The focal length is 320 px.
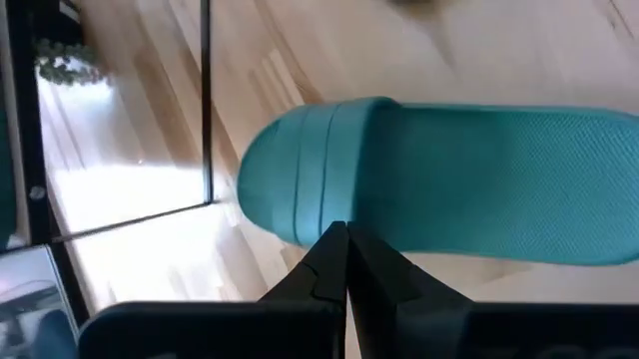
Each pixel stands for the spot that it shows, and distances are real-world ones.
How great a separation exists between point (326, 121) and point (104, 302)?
0.464 metres

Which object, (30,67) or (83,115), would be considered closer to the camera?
(30,67)

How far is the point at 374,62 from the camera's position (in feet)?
0.752

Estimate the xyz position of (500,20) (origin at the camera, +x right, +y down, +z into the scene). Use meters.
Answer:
(0.106, -0.096, 0.189)

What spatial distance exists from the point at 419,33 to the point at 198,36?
0.217 meters

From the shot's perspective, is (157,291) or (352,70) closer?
(352,70)

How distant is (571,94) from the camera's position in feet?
0.577

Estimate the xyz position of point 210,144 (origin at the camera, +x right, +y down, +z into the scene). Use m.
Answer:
(-0.111, -0.038, 0.321)

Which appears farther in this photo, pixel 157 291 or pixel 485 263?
pixel 157 291

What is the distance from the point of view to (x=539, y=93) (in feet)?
0.600

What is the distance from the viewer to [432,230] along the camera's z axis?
16.8 cm

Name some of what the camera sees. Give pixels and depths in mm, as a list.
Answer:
- slide [450,179]: 166 mm

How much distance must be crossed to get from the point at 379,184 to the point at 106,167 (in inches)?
15.76

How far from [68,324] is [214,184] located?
0.385 m

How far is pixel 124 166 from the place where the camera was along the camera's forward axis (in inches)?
15.75

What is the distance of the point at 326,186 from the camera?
0.187 meters

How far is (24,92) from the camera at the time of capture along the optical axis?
0.197 m

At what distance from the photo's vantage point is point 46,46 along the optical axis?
1.221ft
